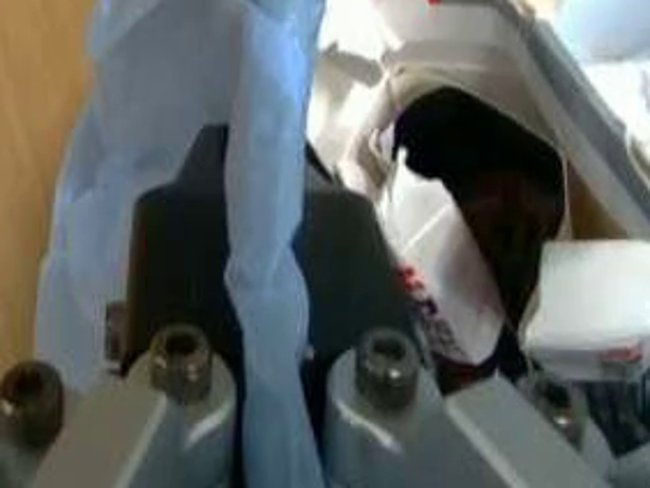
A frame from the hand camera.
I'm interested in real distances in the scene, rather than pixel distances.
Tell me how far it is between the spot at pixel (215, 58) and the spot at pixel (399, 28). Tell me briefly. Approximately 5.2cm.
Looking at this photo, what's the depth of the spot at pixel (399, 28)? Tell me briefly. Estimated at 16.5cm.
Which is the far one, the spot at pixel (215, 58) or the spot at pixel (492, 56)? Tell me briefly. Looks like the spot at pixel (492, 56).
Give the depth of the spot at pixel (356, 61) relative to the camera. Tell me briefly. The depth is 16.2cm.
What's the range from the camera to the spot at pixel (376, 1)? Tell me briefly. I'd say 16.4cm.
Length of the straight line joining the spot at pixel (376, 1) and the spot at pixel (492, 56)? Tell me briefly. I get 2.5cm.
